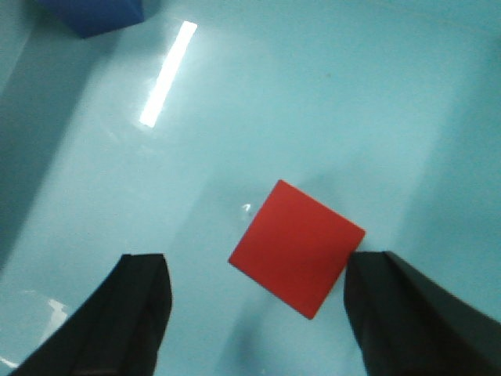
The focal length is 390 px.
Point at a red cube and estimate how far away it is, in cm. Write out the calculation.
Position in the image: (297, 247)
Edges: (252, 221), (339, 276)
Size in pixels = sqrt((339 - 252)**2 + (276 - 221)**2) = 103 px
True size ~ 3.5 cm
Distance from the camera = focal length * true size / size in pixels = 390 * 3.5 / 103 = 13.3 cm
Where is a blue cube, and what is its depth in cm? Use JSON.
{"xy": [102, 16], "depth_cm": 19.2}
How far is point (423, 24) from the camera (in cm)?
18.2
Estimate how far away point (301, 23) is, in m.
0.194
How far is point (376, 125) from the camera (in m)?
0.179
